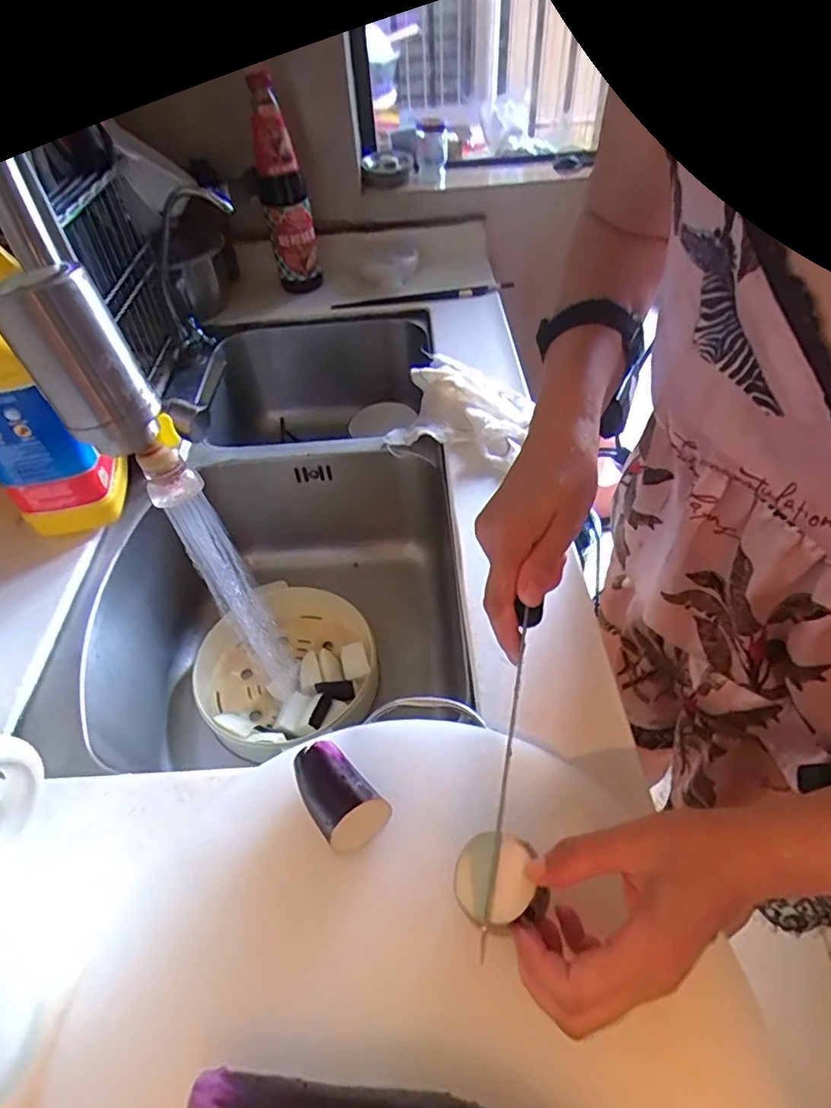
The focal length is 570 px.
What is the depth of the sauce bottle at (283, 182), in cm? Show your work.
Endpoints: (251, 72), (308, 292)
True size ≈ 31.1 cm
Size in pixels = sqrt((308 - 251)^2 + (292 - 72)^2) = 227 px
Depth = focal length * true size / size in pixels = 570 * 31.1 / 227 = 78.1 cm
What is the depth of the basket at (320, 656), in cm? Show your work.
Endpoints: (192, 673), (379, 673)
True size ≈ 21.1 cm
Size in pixels = 379 - 192 = 187 px
Depth = focal length * true size / size in pixels = 570 * 21.1 / 187 = 64.3 cm
